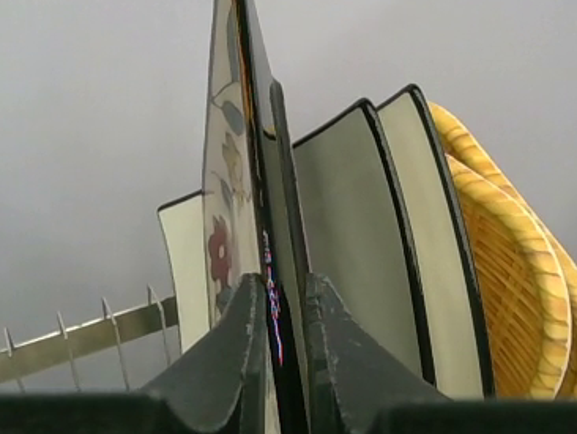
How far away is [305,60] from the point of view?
1.558ft

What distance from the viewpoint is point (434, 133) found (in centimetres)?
23.8

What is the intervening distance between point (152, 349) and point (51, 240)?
0.552ft

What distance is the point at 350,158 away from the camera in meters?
0.247

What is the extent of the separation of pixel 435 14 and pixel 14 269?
410 millimetres

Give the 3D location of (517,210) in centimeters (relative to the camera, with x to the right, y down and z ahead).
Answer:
(9.3, -0.3, 24.7)

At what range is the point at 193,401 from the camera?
7.5 cm

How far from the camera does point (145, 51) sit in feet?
1.463

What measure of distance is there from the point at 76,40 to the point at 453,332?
0.340m

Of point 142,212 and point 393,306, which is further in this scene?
point 142,212

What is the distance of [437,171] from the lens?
0.766 feet

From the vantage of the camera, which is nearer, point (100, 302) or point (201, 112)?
point (201, 112)

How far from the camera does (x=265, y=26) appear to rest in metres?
0.453

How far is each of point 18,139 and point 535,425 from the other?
0.492m

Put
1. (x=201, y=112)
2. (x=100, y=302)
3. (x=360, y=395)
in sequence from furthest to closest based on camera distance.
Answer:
1. (x=100, y=302)
2. (x=201, y=112)
3. (x=360, y=395)

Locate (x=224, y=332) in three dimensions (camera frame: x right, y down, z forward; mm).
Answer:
(-11, 19, 103)

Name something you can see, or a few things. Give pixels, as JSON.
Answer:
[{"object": "prongs", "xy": [3, 349]}, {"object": "cream floral plate", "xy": [227, 144]}]

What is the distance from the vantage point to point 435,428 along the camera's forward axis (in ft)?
0.127
